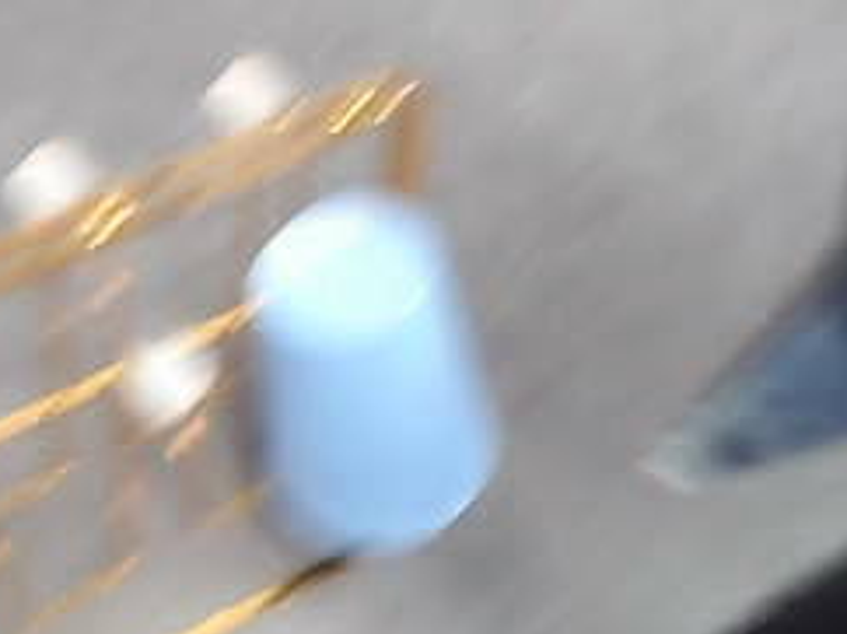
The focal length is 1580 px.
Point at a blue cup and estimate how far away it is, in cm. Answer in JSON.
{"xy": [376, 418], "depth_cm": 52.3}
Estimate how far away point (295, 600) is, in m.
0.608
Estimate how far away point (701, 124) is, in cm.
74.5
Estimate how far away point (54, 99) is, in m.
0.769
